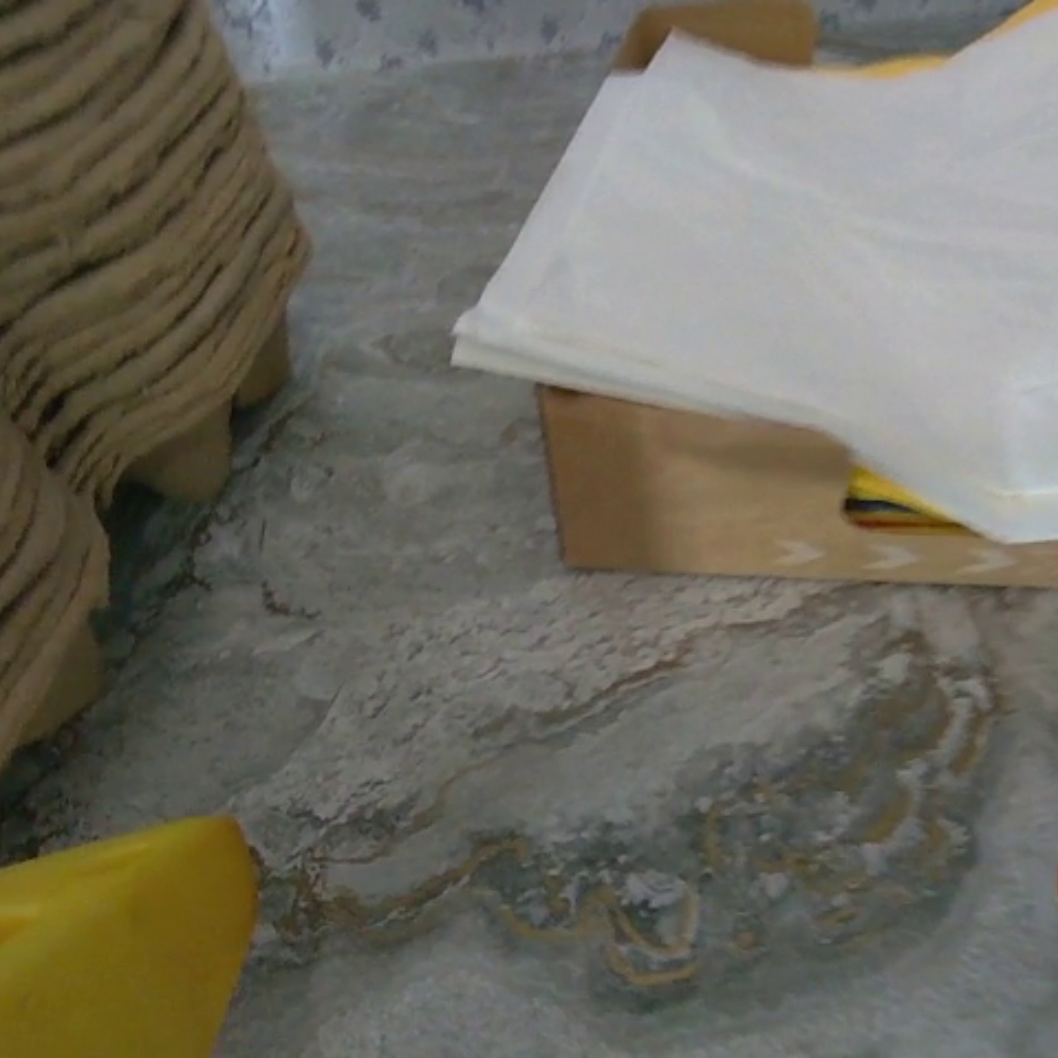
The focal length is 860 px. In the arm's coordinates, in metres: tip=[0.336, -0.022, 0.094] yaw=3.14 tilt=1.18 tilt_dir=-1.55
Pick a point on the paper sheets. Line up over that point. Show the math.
Paper sheets: at (977, 265)
Going straight down, the gripper lands at: (682, 1025)
Gap right in the image ~ 0.082 m
Gap up in the image ~ 0.157 m
Image right, in the arm's axes = (cos(yaw), sin(yaw)) = (cos(3.14), sin(3.14)) = (-1.000, 0.002)
Image up, in the arm's axes = (-sin(yaw), cos(yaw)) = (-0.002, -1.000)
Move = gap right * image right + gap up * image up = 0.082 * (-1.000, 0.002) + 0.157 * (-0.002, -1.000) = (-0.082, -0.157) m
Target = tip + move = (0.336, -0.022) + (-0.082, -0.157) = (0.254, -0.179) m
Distance to move = sqrt((-0.082)**2 + (-0.157)**2) = 0.177 m
Lined up before the move (within 0.02 m)? 0.177 >= 0.02, so no
